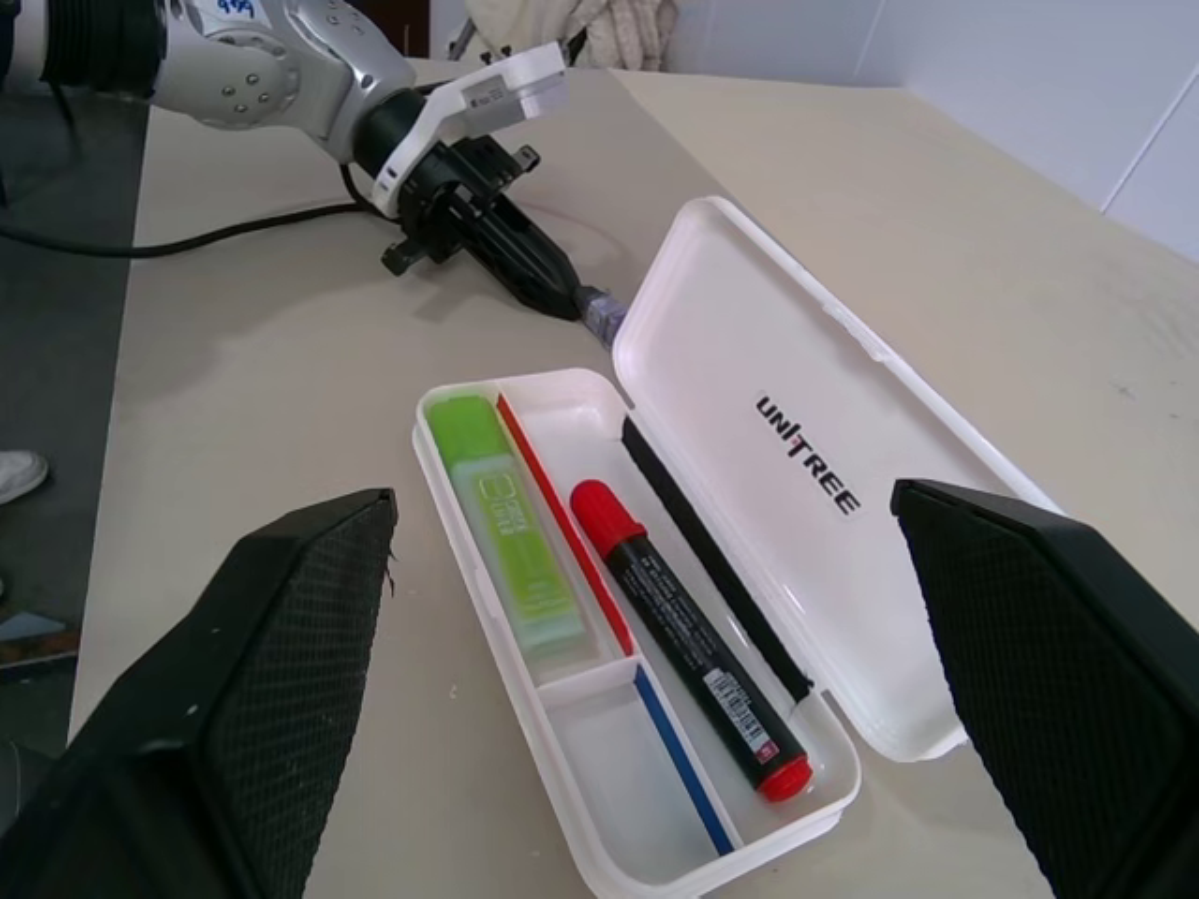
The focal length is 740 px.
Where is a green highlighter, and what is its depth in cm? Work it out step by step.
Location: (469, 431)
Endpoints: (475, 535), (532, 511)
Size in the image = sqrt((532 - 475)^2 + (535 - 511)^2) = 62 px
True size ≈ 2.2 cm
Depth = focal length * true size / size in the image = 740 * 2.2 / 62 = 26.3 cm
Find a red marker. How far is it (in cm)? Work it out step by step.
Location: (752, 729)
Endpoints: (577, 488), (797, 793)
Size in the image = sqrt((797 - 577)^2 + (793 - 488)^2) = 376 px
True size ≈ 12.6 cm
Depth = focal length * true size / size in the image = 740 * 12.6 / 376 = 24.8 cm
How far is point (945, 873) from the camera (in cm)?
22.1
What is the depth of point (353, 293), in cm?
38.3
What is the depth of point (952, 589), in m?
0.088
